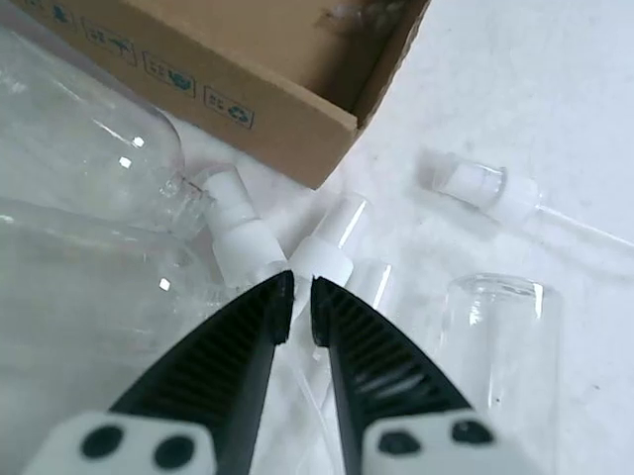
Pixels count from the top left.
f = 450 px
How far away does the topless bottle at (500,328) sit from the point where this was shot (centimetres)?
It's roughly 18.4 cm from the lens.

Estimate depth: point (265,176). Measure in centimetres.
Looks like 17.8 cm.

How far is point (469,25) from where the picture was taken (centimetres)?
About 23.1 cm from the camera.

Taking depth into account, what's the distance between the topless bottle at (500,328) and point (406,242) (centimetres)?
Approximately 5.2 cm.

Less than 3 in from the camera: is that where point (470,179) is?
no

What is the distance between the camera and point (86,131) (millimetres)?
It's 165 mm away.

